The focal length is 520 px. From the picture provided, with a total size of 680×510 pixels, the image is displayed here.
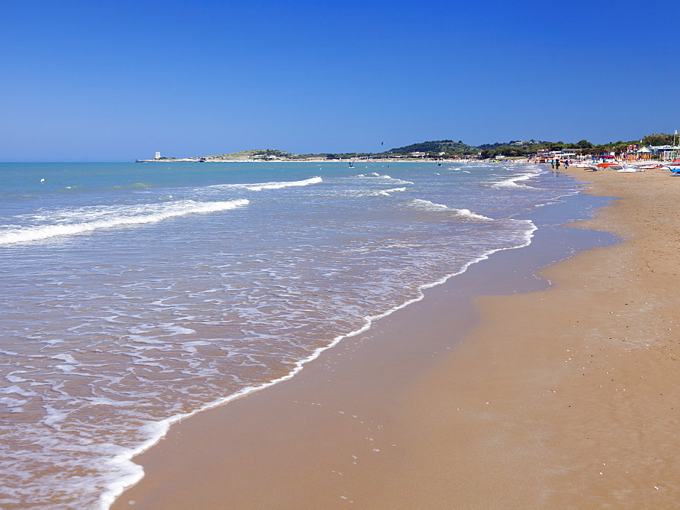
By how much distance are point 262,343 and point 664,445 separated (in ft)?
14.0

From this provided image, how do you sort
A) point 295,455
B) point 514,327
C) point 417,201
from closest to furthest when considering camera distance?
point 295,455
point 514,327
point 417,201

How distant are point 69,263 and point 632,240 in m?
14.5

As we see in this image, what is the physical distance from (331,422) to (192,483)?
4.28ft

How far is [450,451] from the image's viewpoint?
4.05 meters

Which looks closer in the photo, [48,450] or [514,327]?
[48,450]

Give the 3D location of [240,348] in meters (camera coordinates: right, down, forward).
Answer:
(-1.21, 1.14, 6.36)

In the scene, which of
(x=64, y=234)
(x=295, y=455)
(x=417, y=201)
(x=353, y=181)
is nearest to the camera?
(x=295, y=455)

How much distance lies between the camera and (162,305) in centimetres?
817

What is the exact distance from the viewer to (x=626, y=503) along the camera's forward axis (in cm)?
337

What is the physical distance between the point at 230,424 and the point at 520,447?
2361mm

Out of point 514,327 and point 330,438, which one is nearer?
point 330,438

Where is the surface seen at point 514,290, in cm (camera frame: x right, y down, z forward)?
(308, 63, 934)

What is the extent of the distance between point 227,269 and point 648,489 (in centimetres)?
876

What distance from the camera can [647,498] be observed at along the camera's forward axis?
134 inches

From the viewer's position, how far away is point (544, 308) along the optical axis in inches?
319

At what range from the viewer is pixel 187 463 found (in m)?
3.88

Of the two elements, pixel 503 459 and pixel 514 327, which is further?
pixel 514 327

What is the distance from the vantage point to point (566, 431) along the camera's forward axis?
4.30 m

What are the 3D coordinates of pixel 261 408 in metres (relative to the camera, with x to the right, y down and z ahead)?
(-0.72, 1.41, 4.79)

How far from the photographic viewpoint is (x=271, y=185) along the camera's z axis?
168 ft

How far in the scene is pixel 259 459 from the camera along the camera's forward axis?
12.9ft

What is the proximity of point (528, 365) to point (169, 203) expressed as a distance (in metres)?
26.5
